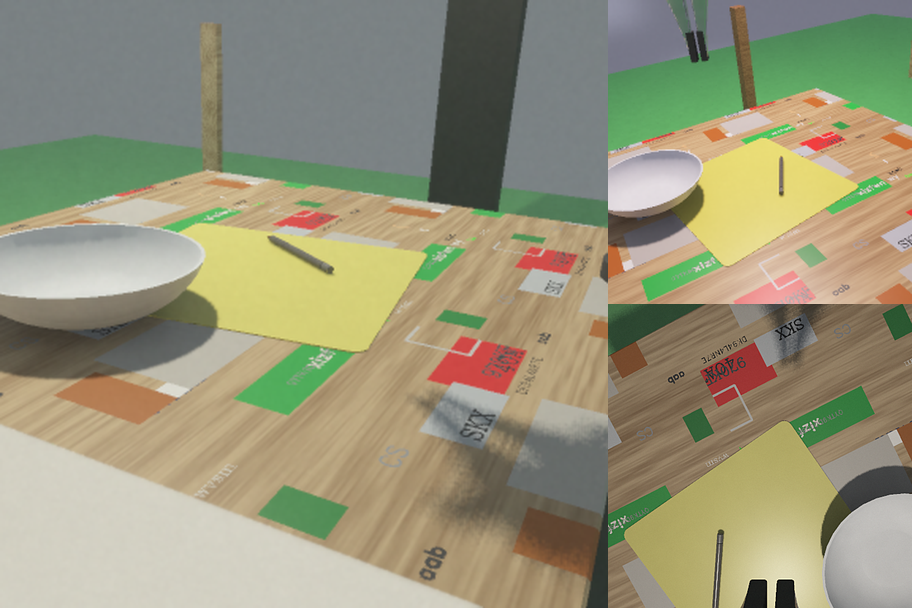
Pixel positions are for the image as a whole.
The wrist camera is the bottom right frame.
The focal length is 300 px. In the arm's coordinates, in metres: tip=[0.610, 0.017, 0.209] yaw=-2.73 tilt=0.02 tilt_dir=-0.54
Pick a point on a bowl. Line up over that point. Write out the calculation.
Bowl: at (903, 557)
Spot straight below the gripper: (784, 492)
Error right in the image ≈ 0.157 m
Error up in the image ≈ -0.085 m
Image right, in the arm's axes = (cos(yaw), sin(yaw)) = (cos(-2.73), sin(-2.73)) = (-0.916, -0.400)
Image up, in the arm's axes = (-sin(yaw), cos(yaw)) = (0.400, -0.916)
Move = error right × image right + error up × image up = 0.157 × (-0.916, -0.400) + (-0.085) × (0.400, -0.916) = (-0.178, 0.015) m
Goal = tip + move = (0.610, 0.017) + (-0.178, 0.015) = (0.432, 0.032) m
Length of the move = √((-0.178)² + 0.015²) = 0.179 m
Already lined up (within 0.02 m)? 0.179 ≥ 0.02, so no
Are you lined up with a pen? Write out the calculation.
Pen: at (717, 570)
Spot straight below the gripper: (784, 492)
Error right in the image ≈ -0.087 m
Error up in the image ≈ -0.104 m
Image right, in the arm's axes = (cos(yaw), sin(yaw)) = (cos(-2.73), sin(-2.73)) = (-0.916, -0.400)
Image up, in the arm's axes = (-sin(yaw), cos(yaw)) = (0.400, -0.916)
Move = error right × image right + error up × image up = -0.087 × (-0.916, -0.400) + (-0.104) × (0.400, -0.916) = (0.038, 0.130) m
Goal = tip + move = (0.610, 0.017) + (0.038, 0.130) = (0.648, 0.147) m
Length of the move = √(0.038² + 0.130²) = 0.135 m
Lined up (within 0.02 m)? 0.135 ≥ 0.02, so no
